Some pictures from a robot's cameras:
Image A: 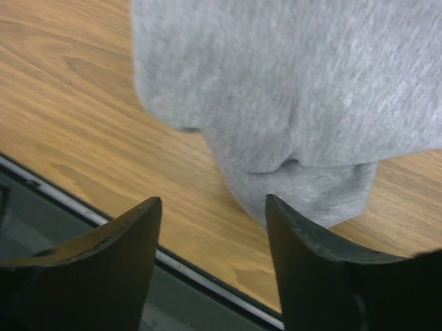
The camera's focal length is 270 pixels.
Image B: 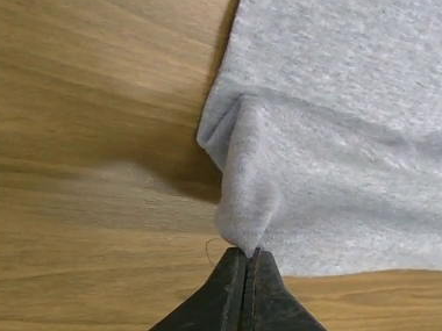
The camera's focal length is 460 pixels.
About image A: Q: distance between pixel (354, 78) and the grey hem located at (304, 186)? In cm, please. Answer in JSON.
{"answer_cm": 7.5}
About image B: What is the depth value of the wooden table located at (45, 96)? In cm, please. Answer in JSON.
{"answer_cm": 15.8}
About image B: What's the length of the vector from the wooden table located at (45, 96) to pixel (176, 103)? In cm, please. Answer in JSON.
{"answer_cm": 4.5}
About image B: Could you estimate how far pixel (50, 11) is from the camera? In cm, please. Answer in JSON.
{"answer_cm": 15.0}
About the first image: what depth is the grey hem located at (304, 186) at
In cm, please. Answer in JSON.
{"answer_cm": 18.8}
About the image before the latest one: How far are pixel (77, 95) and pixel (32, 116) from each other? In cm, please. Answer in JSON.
{"answer_cm": 5.5}
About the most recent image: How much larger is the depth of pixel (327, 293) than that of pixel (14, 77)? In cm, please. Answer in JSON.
{"answer_cm": 11.2}
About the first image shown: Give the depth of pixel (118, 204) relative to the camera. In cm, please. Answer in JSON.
{"answer_cm": 23.6}
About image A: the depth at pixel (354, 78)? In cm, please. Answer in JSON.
{"answer_cm": 16.5}
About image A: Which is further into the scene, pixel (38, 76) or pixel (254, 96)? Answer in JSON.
{"answer": "pixel (38, 76)"}
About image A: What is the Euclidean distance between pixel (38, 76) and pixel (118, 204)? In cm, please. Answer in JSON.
{"answer_cm": 12.9}
